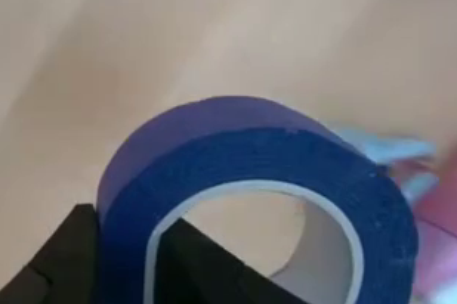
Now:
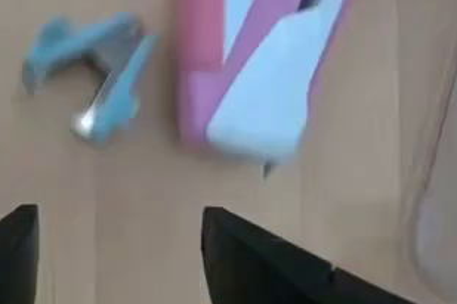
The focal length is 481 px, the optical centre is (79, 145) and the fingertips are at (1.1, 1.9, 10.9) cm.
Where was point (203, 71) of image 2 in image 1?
out of view
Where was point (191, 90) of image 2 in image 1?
[445, 253]
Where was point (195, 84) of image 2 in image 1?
[455, 255]
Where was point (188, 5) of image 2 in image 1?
out of view
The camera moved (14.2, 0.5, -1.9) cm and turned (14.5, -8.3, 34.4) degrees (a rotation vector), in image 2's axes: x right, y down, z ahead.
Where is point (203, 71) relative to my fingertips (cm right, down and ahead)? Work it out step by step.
Match in image 1: out of view, so can't triangulate
Depth by eye ≈ 18.5 cm
Right of the camera = (x − centre x) × depth / focal length = (203 − 79) × 18.5 / 481 = 4.8 cm
Down from the camera = (y − centre y) × depth / focal length = (71 − 145) × 18.5 / 481 = -2.8 cm
Offset = (right, down, depth) − fingertips = (4.8, -2.8, 18.5) − (1.1, 1.9, 10.9) = (3.7, -4.7, 7.6) cm
Between the fingers? no
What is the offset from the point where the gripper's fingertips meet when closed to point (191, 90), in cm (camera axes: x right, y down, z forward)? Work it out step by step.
Match in image 1: (445, 253)
Lens distortion: small
Without the rotation = (445, 253) rotated by (-14.5, 8.3, -34.4) degrees = (616, 108)
Parallax in x = 616 − 191 = 425 px
Pixels from centre = 616 − 79 = 537 px
Depth = (focal length × move right − pixels from centre × move ahead) / parallax = (481 × 14.2 − 537 × (-1.9)) / 425 = (6830.2 − (-1020.3)) / 425 = 7850.5 / 425 = 18.5 cm
Right of the camera = (x − centre x) × depth / focal length = (191 − 79) × 18.5 / 481 = 4.3 cm
Down from the camera = (y − centre y) × depth / focal length = (90 − 145) × 18.5 / 481 = -2.1 cm
Offset = (right, down, depth) − fingertips = (4.3, -2.1, 18.5) − (1.1, 1.9, 10.9) = (3.2, -4.0, 7.6) cm
Between the fingers? no
